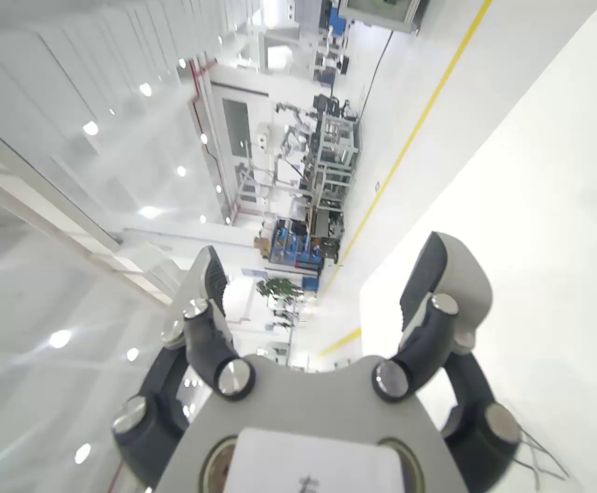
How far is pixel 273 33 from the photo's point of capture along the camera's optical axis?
468.3 cm

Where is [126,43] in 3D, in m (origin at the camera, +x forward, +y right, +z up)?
(2.945, -2.704, 2.654)

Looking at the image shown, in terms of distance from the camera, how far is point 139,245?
4.612m

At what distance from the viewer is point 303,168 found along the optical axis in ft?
15.748

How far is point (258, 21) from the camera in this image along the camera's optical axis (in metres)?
4.655

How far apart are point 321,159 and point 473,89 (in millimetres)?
3092

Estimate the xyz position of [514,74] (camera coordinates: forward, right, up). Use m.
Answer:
(1.162, 1.106, 0.872)

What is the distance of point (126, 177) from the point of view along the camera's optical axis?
169.64 inches

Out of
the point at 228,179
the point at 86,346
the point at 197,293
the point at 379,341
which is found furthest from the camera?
the point at 228,179

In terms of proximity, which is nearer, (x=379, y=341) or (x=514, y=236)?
(x=514, y=236)

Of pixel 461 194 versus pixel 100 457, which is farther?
pixel 100 457

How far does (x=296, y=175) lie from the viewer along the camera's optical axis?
5065mm

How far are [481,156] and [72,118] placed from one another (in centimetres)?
434.2

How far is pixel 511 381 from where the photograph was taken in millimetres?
305

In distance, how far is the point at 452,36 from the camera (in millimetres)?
1734

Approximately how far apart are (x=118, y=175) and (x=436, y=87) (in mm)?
5531

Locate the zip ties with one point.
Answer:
(550, 455)

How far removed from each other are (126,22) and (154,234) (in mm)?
3988
